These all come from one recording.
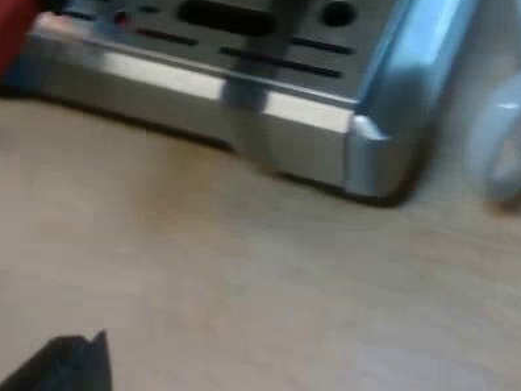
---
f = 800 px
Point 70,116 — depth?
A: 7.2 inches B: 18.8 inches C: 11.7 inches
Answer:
B
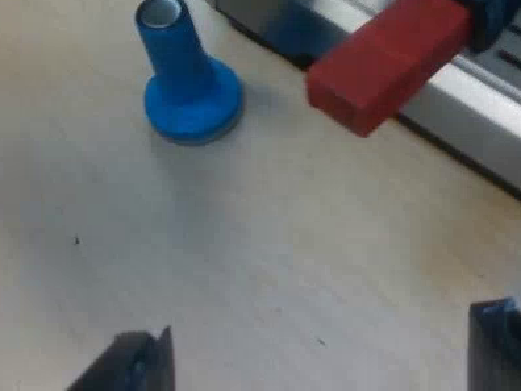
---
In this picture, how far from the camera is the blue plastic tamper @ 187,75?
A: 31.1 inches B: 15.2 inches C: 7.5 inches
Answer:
B
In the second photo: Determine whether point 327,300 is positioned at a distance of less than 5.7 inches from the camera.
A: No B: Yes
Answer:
A
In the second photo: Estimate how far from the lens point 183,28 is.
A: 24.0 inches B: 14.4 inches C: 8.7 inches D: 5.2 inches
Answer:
B
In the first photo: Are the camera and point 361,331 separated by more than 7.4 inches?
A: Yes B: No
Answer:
A
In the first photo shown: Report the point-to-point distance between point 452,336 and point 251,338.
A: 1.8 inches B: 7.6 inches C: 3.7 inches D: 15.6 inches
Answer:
C
